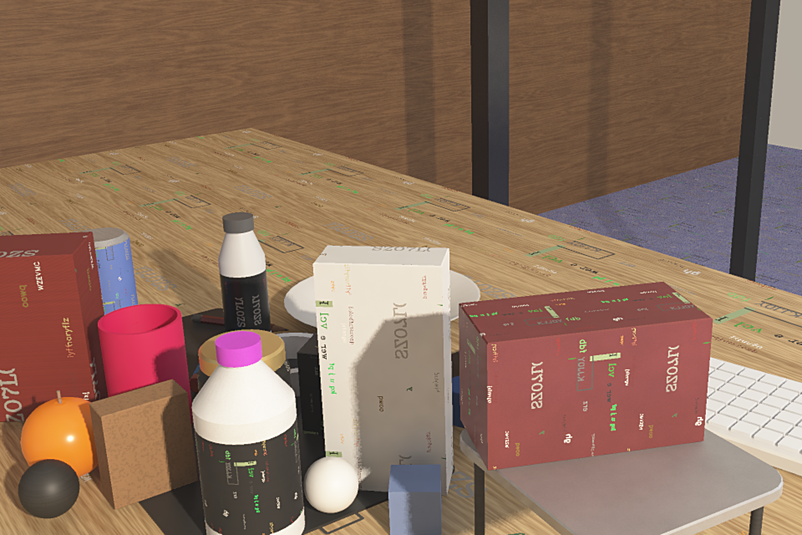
* **the ball near column 48, row 488 distance to camera:** 70.4 cm.
* **the box near column 582, row 374 distance to camera:** 54.8 cm.
* **the block near column 415, row 500 distance to camera:** 67.9 cm.
